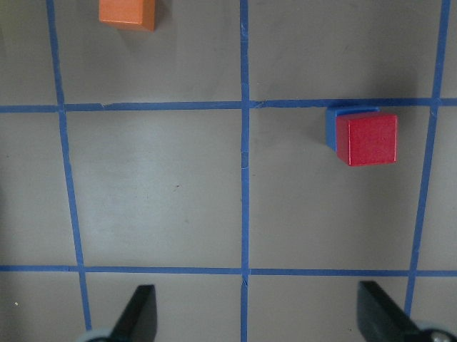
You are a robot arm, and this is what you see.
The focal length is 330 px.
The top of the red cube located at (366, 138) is four inches above the table.
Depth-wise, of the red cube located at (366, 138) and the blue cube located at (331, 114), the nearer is the red cube.
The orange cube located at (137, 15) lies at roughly fourteen inches from the camera.
